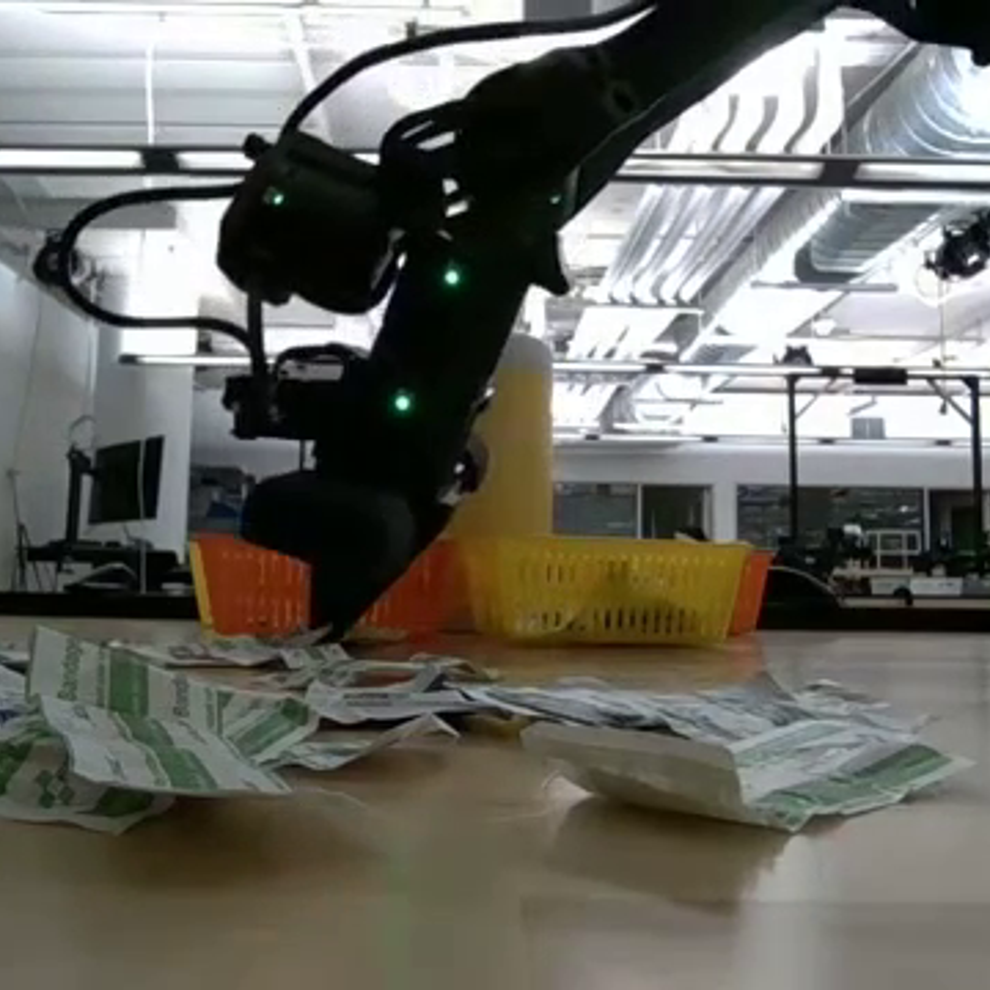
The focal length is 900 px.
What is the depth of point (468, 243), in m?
0.375
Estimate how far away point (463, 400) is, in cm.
39.1
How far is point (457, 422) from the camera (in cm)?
40.3
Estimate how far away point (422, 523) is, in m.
0.460
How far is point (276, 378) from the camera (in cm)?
39.3
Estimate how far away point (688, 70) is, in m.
0.390
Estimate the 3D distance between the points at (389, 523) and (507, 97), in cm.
18.0
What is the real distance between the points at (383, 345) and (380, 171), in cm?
7.9
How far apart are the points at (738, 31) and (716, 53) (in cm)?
1.3
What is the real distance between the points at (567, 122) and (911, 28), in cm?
19.9
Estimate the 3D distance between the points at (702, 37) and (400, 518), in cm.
24.8
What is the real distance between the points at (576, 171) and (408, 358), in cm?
10.8
